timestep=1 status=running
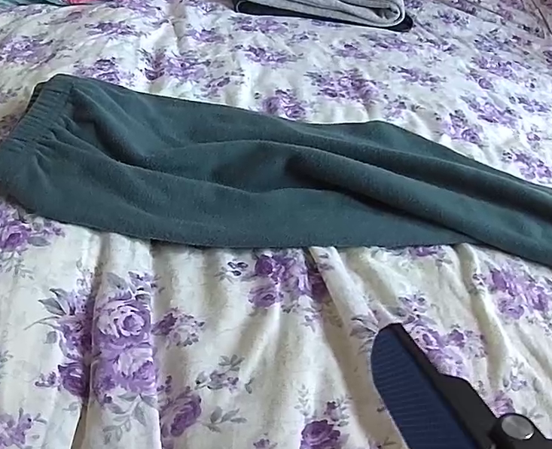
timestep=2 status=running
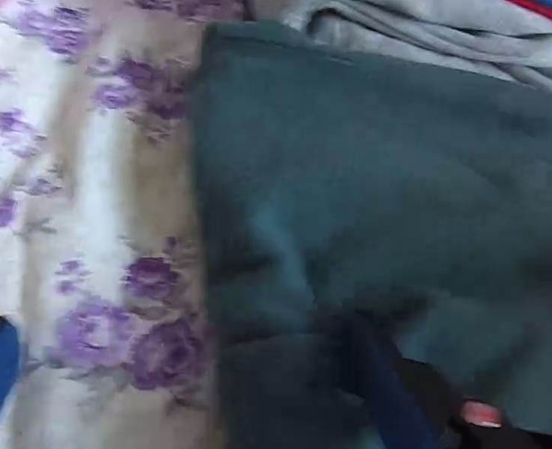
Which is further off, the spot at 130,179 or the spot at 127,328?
The spot at 130,179.
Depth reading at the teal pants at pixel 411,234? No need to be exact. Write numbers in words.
Five inches.
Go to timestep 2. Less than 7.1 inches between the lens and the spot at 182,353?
Yes.
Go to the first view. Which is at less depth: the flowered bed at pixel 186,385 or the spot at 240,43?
The flowered bed at pixel 186,385.
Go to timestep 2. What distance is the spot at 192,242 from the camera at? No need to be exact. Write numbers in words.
Six inches.
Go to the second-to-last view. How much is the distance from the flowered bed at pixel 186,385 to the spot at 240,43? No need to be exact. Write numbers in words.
Fifteen inches.
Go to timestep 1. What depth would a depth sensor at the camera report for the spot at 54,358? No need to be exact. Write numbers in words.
Six inches.
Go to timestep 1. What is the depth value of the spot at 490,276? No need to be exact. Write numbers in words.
Ten inches.
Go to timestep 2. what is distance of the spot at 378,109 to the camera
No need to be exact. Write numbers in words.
Six inches.
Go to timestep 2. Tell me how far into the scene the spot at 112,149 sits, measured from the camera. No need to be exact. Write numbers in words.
Six inches.
